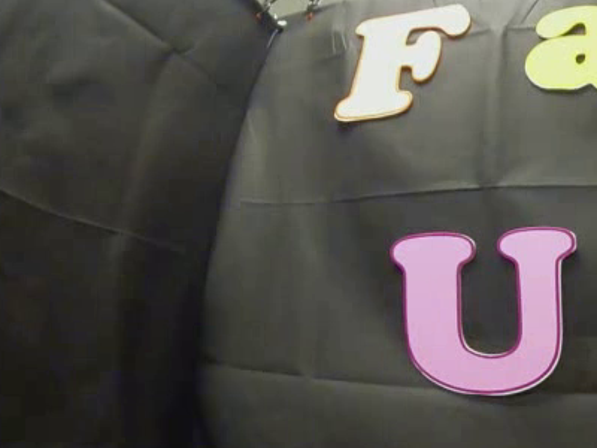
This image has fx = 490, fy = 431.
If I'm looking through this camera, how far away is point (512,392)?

602 mm.

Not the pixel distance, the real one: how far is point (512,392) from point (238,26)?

1077 mm.

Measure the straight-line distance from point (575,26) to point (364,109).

473 mm.

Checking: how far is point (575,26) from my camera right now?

748 mm.

